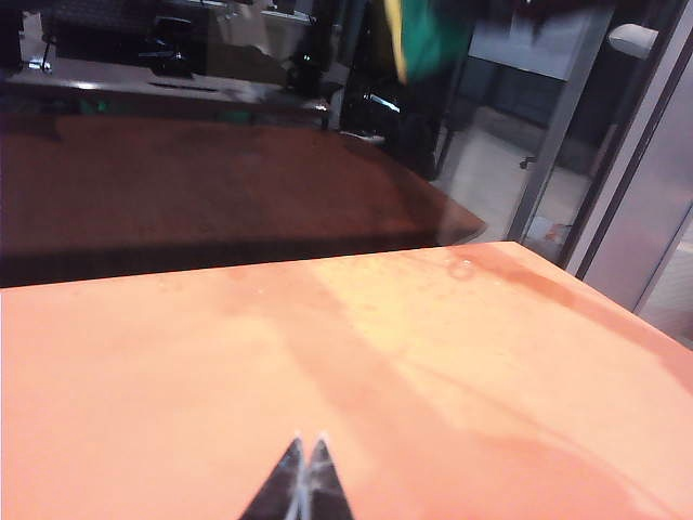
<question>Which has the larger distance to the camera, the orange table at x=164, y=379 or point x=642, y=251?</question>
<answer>I'd go with point x=642, y=251.</answer>
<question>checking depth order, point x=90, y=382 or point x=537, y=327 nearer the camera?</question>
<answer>Closer: point x=90, y=382</answer>
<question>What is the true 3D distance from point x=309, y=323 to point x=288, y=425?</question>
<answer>Straight line: 0.125 m.</answer>
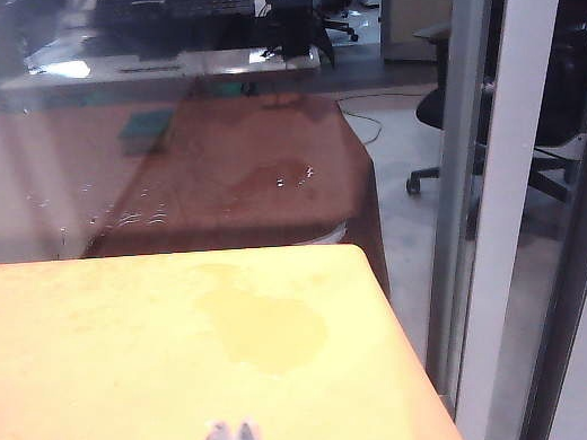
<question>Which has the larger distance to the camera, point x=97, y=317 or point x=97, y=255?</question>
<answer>I'd go with point x=97, y=255.</answer>
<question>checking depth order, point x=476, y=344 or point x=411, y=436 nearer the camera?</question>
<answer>Closer: point x=411, y=436</answer>
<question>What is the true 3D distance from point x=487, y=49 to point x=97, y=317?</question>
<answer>Straight line: 0.423 m.</answer>
